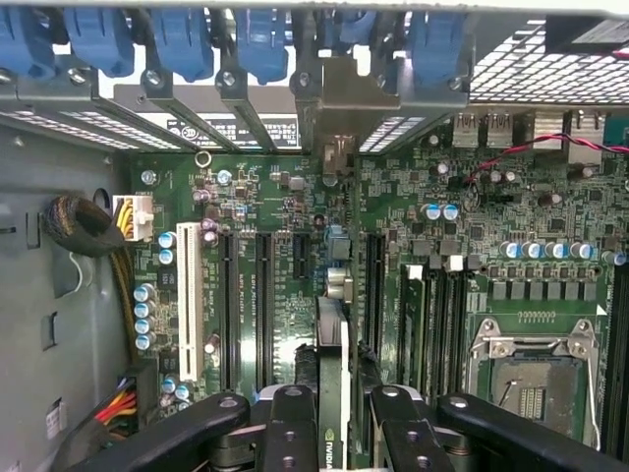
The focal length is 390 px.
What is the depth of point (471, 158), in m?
0.213
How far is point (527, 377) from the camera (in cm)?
22.4
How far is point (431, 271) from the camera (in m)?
0.202
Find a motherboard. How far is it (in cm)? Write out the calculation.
Position in the image: (470, 285)
Edges: (135, 313), (614, 280)
Span in pixels = √((614 − 135)² + (313 − 280)²) = 480 px
True span ≈ 27.2 cm
Depth = focal length × true span / span in pixels = 390 × 27.2 / 480 = 22.1 cm
